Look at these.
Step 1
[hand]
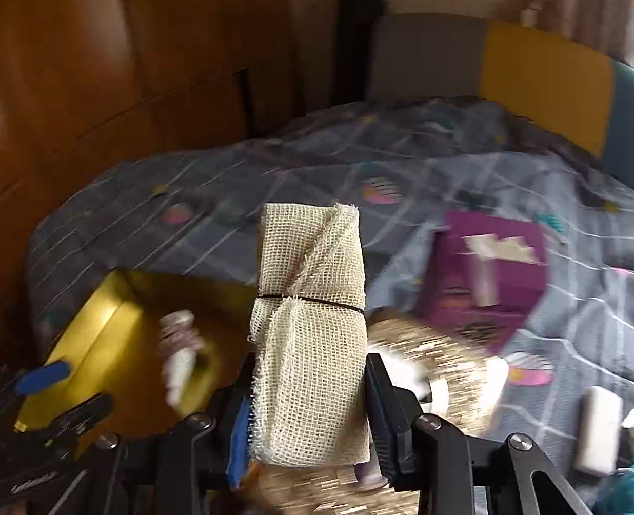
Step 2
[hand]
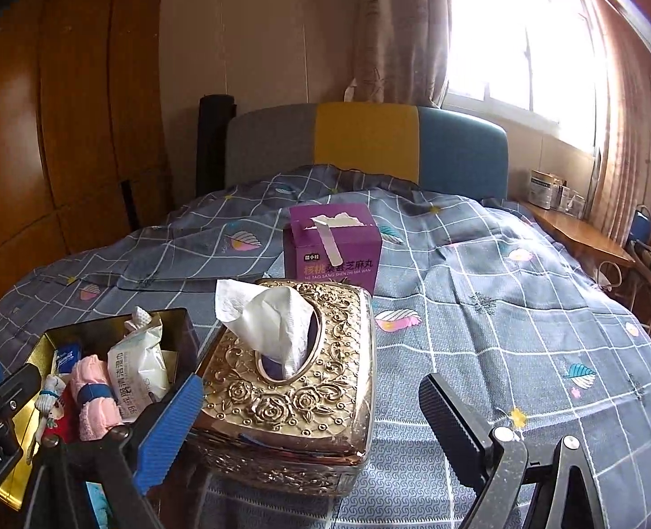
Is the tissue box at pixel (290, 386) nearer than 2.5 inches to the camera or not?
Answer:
No.
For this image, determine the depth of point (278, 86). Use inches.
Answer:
43.2
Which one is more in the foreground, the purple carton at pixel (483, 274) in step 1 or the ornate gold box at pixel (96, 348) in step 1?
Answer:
purple carton
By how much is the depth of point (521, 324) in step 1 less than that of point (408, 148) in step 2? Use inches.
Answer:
26.3
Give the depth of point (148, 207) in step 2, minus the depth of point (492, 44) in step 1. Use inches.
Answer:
21.7
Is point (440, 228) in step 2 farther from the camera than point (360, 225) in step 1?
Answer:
Yes.
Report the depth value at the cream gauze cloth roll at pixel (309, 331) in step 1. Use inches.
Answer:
4.1
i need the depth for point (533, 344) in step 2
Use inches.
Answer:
12.6
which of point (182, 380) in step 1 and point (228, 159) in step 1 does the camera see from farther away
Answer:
point (228, 159) in step 1
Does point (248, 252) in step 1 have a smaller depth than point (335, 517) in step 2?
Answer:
No.
